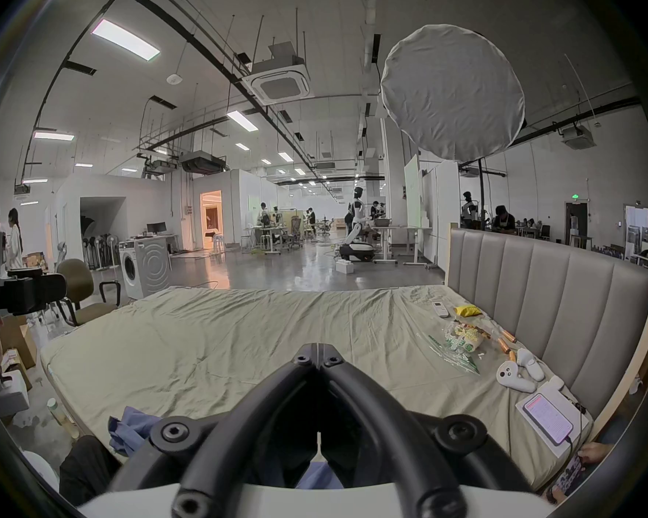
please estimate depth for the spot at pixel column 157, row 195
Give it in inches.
233.2 in or so.

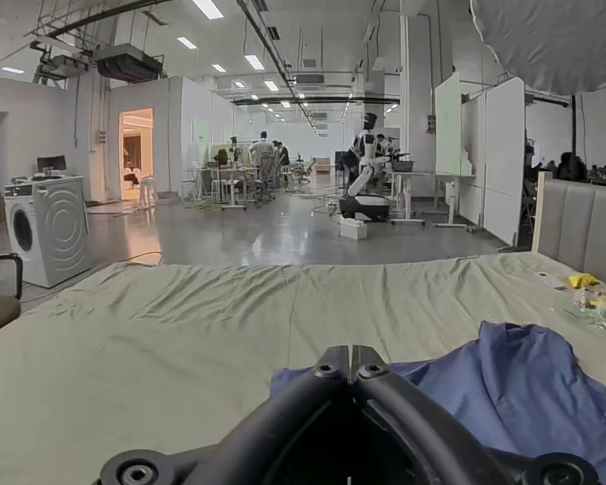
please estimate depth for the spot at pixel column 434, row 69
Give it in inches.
207.5 in or so.

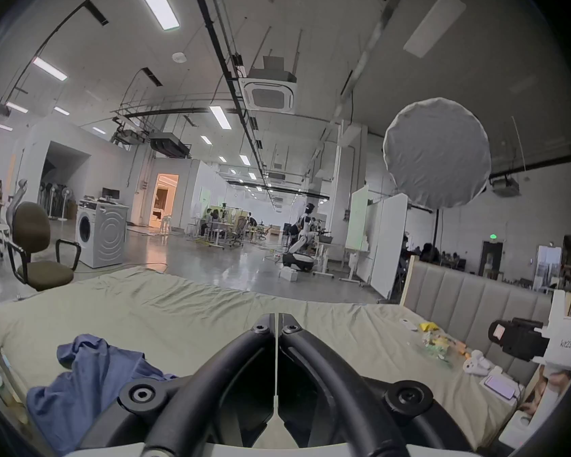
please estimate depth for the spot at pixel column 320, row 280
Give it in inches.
148.0 in or so.

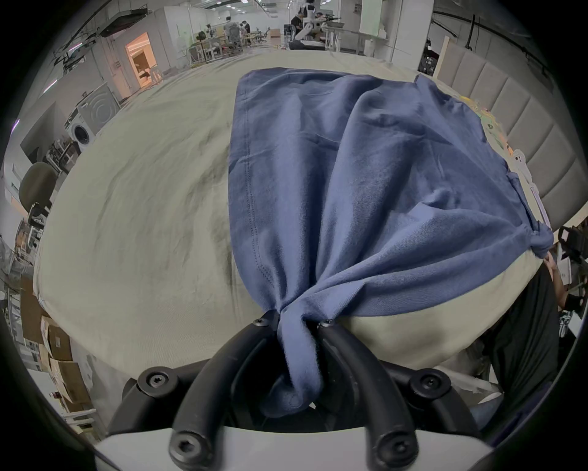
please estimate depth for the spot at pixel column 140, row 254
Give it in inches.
4.5 in or so.

